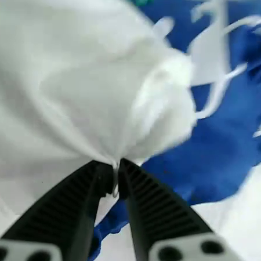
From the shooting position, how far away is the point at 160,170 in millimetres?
156

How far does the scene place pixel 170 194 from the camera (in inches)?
4.25

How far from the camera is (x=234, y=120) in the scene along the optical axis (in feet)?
0.452

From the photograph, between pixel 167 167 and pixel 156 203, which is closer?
pixel 156 203

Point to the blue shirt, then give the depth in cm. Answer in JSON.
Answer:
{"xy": [243, 116], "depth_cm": 13.8}

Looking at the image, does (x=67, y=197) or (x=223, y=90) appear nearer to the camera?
(x=67, y=197)

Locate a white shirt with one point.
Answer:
[80, 86]

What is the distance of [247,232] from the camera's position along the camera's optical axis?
22.7cm

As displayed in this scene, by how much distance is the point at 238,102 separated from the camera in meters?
0.134

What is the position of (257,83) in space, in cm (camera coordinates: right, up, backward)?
(7.8, 2.9, -16.2)

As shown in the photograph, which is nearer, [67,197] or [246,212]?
[67,197]

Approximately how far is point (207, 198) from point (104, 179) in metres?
0.066

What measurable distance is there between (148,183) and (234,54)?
2.97 inches

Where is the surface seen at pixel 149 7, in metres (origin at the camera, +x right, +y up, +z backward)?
(0.010, 0.066, -0.140)

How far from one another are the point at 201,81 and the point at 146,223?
0.254 feet

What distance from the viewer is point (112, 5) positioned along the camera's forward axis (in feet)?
0.464

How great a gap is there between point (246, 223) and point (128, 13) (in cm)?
19.2

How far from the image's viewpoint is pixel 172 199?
0.105 metres

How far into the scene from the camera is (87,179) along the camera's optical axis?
11.9 centimetres
